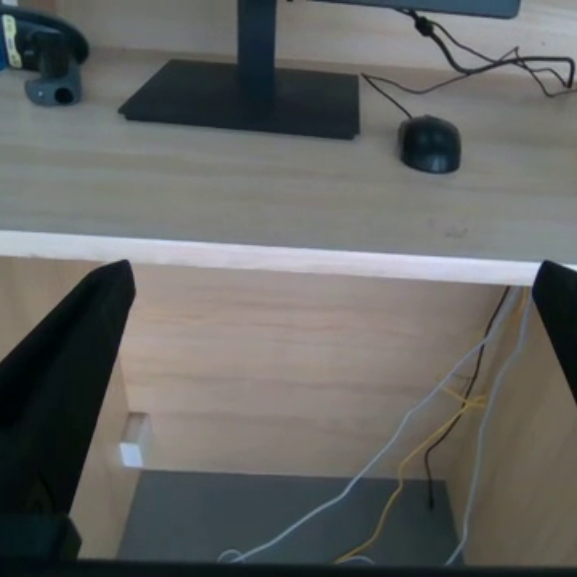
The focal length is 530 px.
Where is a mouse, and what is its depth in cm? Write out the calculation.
Position in the image: (430, 135)
Edge pixels: (399, 145), (460, 145)
Size in the image = 460 - 399 = 61 px
Physical size ≈ 5.1 cm
Distance from the camera = focal length · physical size / size in the image = 530 · 5.1 / 61 = 44.3 cm
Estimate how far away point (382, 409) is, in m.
1.104
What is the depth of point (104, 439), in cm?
97.3
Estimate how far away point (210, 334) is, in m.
0.988
